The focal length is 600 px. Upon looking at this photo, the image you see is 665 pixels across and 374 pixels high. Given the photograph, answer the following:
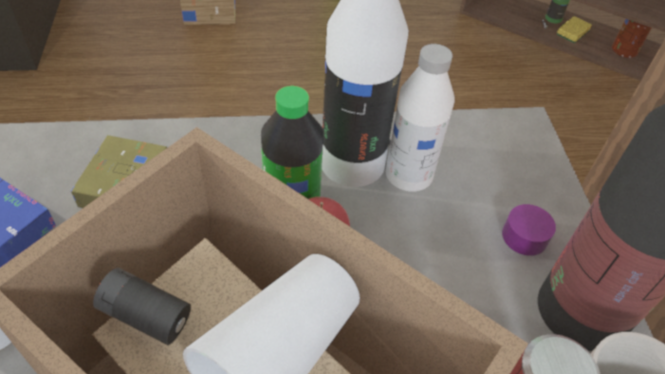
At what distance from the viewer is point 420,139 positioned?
0.615m

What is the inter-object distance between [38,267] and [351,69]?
12.27 inches

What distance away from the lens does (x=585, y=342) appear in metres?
0.551

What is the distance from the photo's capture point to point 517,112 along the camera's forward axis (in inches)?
30.53

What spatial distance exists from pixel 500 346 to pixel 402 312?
0.078m

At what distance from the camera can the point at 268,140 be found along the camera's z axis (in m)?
0.562

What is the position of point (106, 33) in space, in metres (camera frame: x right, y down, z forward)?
(-0.761, -0.516, 2.007)

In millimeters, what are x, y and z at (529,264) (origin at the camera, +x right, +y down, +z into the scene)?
(206, 81, 623)

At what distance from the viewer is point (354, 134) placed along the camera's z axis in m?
0.616

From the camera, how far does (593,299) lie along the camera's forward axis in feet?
1.669

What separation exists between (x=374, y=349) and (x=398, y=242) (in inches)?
6.24

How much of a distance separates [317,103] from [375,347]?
4.580 feet

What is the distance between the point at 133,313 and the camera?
1.366ft

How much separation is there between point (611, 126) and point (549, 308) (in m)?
1.456

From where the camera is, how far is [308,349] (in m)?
0.392

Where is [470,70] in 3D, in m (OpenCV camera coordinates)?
(0.455, -0.384, 1.976)

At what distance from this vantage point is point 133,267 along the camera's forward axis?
0.495 m
